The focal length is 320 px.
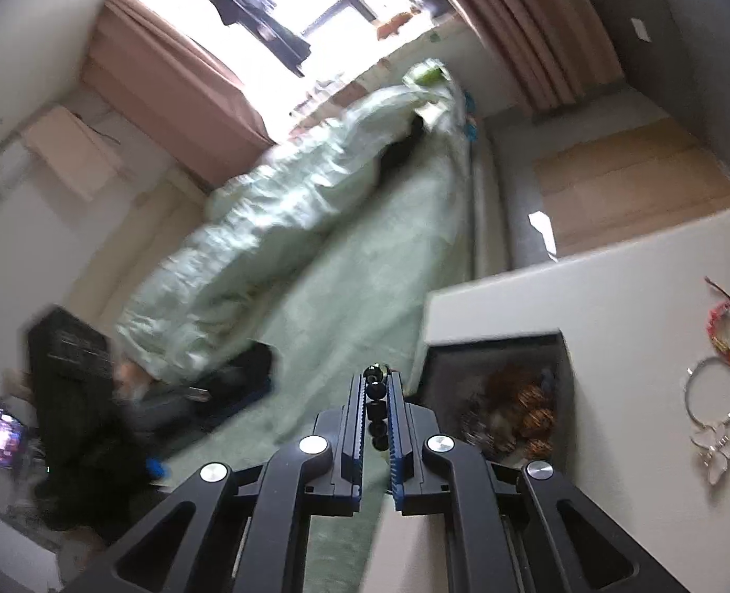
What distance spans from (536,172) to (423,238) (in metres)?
0.910

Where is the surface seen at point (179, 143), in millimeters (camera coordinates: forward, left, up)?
(1801, 1304, 1074)

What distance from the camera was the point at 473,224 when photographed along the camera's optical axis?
0.638 meters

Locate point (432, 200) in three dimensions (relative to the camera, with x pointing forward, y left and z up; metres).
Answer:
(0.529, -0.116, 0.165)

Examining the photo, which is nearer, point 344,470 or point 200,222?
point 344,470

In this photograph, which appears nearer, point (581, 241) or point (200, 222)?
point (581, 241)

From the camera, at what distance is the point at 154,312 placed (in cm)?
111.9

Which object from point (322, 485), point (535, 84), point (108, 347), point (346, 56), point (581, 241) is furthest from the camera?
point (346, 56)

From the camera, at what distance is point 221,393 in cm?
11.9

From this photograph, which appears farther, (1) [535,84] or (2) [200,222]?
(2) [200,222]

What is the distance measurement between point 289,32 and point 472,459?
2.389 meters

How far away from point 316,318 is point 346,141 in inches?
18.71

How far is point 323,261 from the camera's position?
626mm

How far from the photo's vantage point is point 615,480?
13.3 cm

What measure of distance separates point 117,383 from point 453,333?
0.302 meters

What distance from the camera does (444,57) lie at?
120.6 cm

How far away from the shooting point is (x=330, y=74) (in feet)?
5.800

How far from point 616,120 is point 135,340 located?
2192mm

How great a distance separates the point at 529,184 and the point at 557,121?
1.574ft

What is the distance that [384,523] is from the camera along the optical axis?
0.728 ft

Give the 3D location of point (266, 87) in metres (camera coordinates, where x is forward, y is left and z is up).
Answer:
(1.970, 0.747, 1.566)

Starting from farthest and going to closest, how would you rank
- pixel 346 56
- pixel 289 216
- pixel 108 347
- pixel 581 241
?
pixel 346 56
pixel 581 241
pixel 289 216
pixel 108 347

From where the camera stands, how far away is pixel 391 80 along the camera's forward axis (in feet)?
4.514
